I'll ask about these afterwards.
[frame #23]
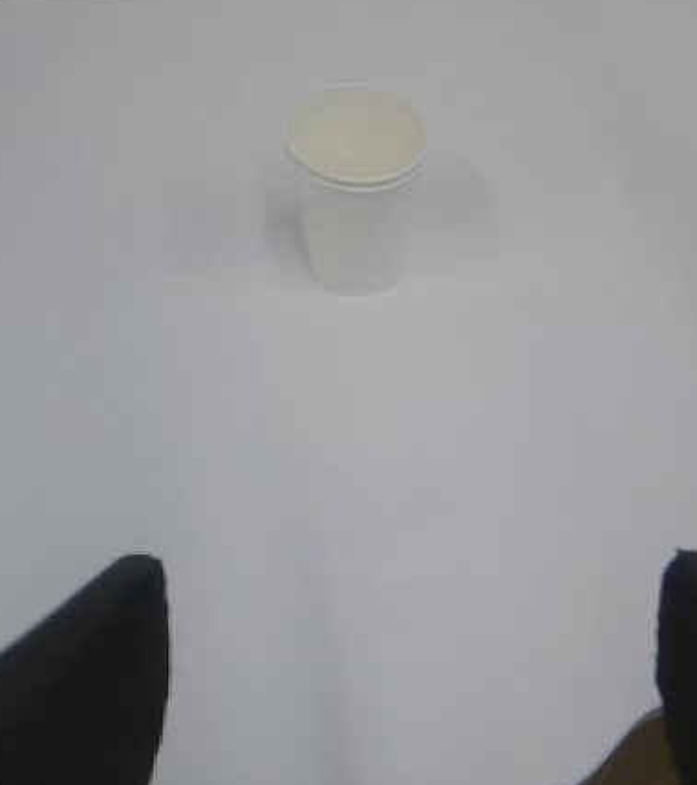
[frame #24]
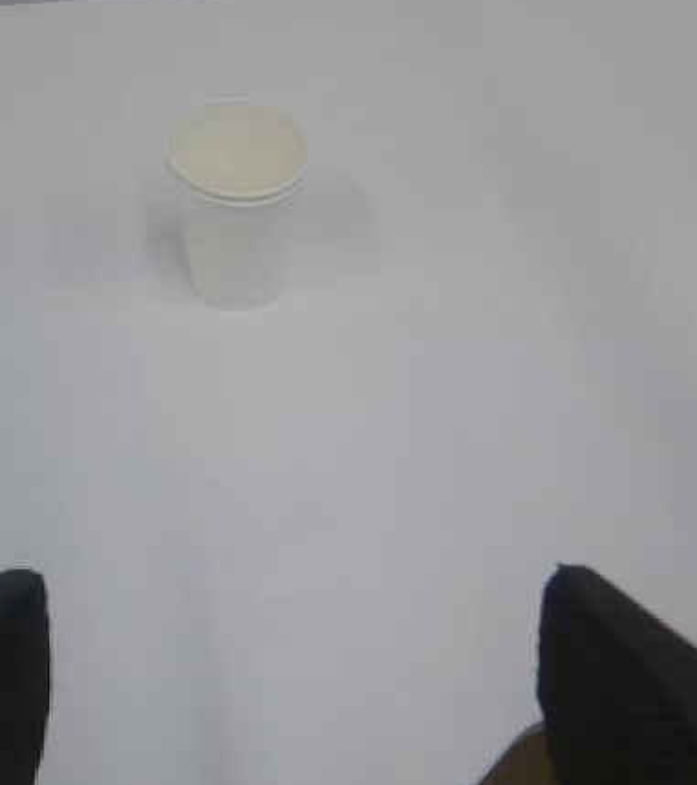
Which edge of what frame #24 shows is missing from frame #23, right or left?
Right.
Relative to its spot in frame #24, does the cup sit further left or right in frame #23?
Right.
